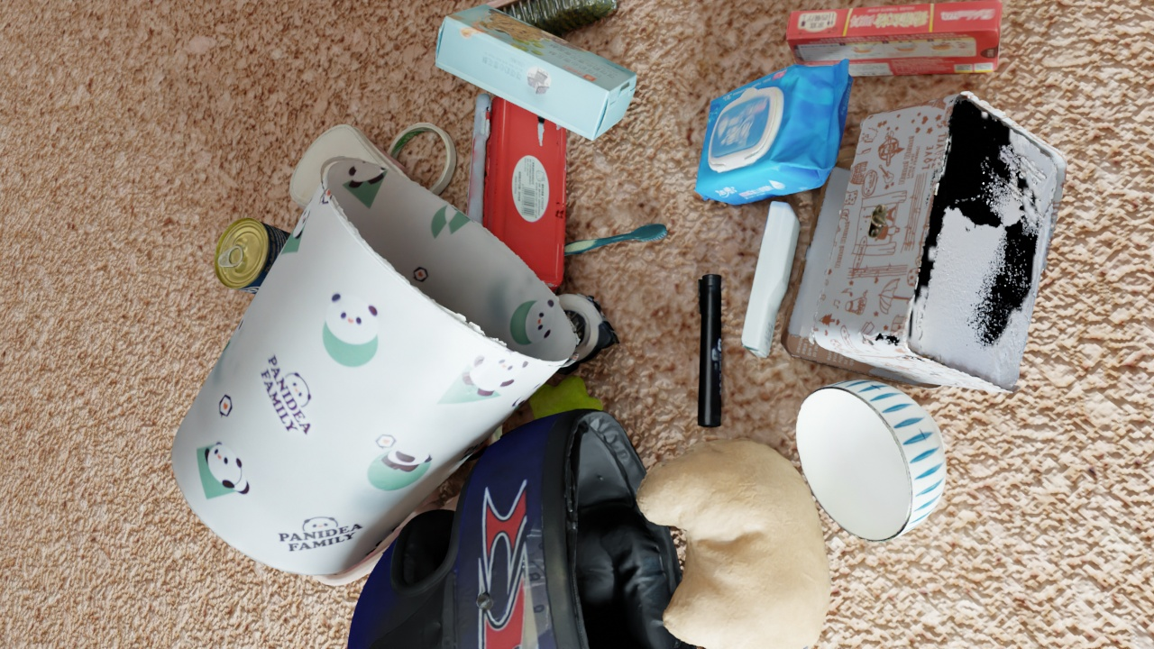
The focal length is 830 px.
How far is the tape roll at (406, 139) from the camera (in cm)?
88.4
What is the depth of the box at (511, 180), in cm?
80.0
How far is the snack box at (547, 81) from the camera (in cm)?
76.5
